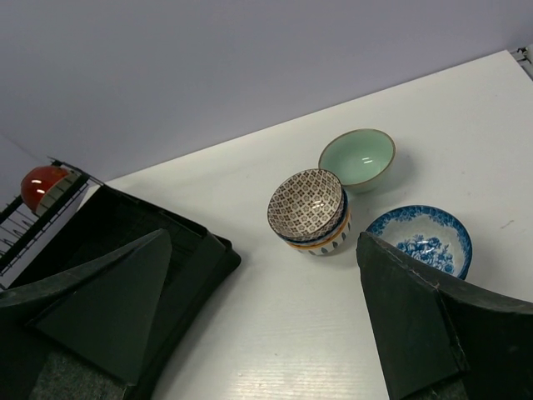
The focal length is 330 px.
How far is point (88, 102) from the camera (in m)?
0.750
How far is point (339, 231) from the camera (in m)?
0.450
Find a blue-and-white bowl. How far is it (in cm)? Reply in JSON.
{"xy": [426, 232], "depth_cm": 40.0}
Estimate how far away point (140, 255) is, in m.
0.118
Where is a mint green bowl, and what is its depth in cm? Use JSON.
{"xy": [360, 156], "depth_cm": 54.4}
